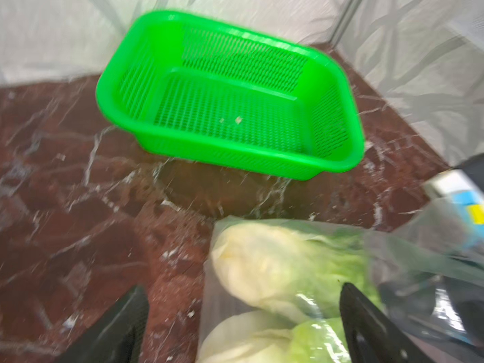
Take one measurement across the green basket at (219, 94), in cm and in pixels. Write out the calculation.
True span ~ 37.9 cm
Opposite edges: (104, 70), (358, 118)
Span in the image = sqrt((358 - 104)**2 + (118 - 70)**2) = 258 px
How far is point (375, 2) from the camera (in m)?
0.613
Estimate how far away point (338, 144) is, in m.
0.373
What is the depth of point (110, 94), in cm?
28.2
